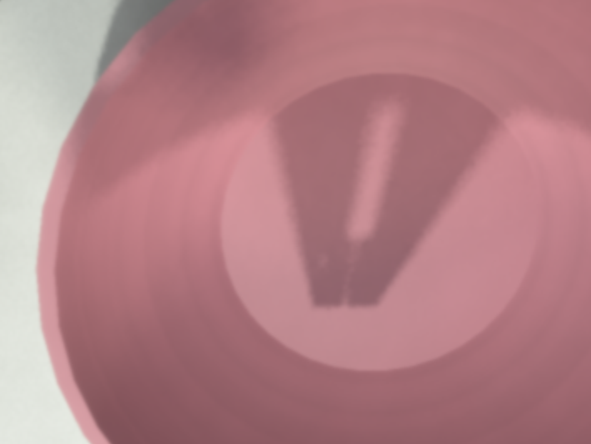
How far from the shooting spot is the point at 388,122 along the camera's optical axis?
5.96 inches

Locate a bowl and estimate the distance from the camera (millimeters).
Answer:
(404, 244), 161 millimeters

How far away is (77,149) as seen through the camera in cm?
11.9

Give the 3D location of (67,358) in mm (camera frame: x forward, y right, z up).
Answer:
(132, -39, -23)

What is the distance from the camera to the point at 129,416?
0.144 m

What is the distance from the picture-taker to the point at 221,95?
139 mm

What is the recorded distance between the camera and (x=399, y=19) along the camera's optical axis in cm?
13.6

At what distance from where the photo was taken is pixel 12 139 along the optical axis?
15.3cm

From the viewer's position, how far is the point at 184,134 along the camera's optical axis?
14.0 centimetres

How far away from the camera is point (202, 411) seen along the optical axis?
0.513 ft
